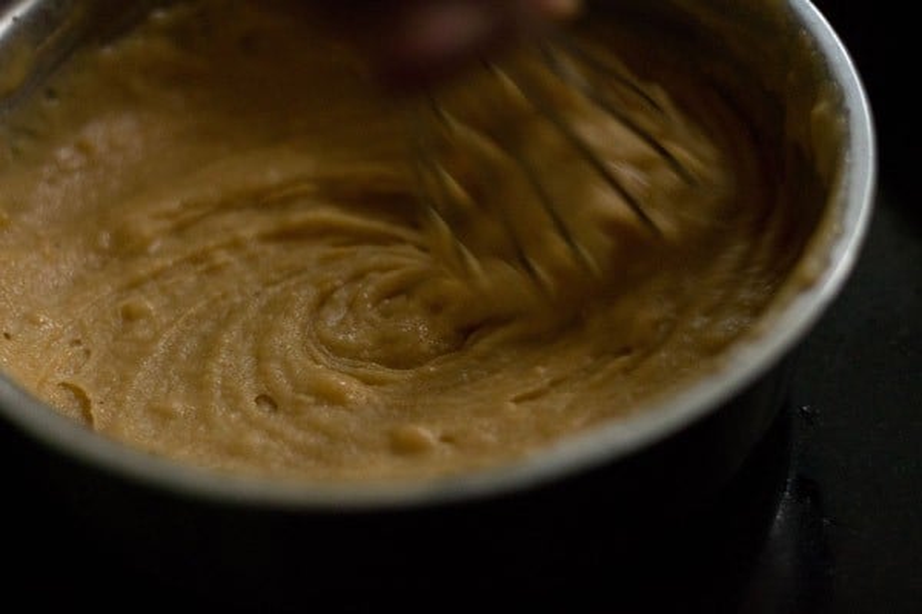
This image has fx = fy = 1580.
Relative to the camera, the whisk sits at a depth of 37.3 cm.
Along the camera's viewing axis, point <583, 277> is 36.1 cm out.
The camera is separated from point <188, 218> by 40.2 cm.
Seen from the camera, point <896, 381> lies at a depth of 35.9 cm.
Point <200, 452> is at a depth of 33.2 cm.
